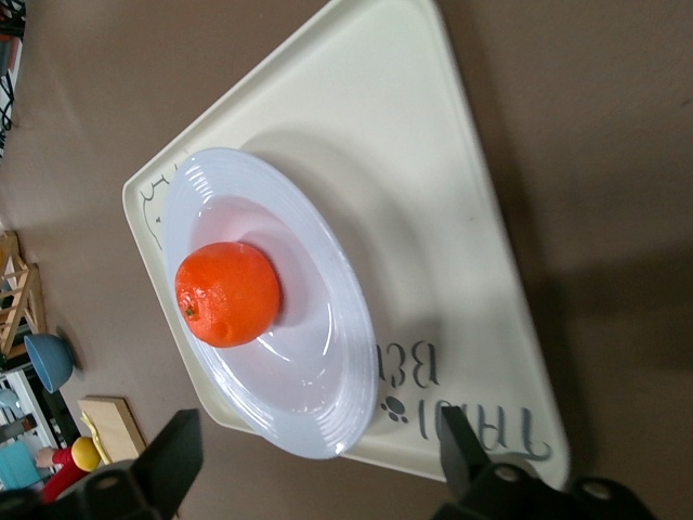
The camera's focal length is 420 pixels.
Operator: How much farther from the camera is the spot at (x=389, y=361) than the spot at (x=384, y=142)?
Robot: Approximately 4.8 cm.
Operator: Tell me how far into the scene the orange sits, measured from the camera.
Robot: Approximately 27.1 cm.
Operator: What's the z-distance of the spot at (x=107, y=211) from the camera?
Robot: Approximately 50.3 cm.
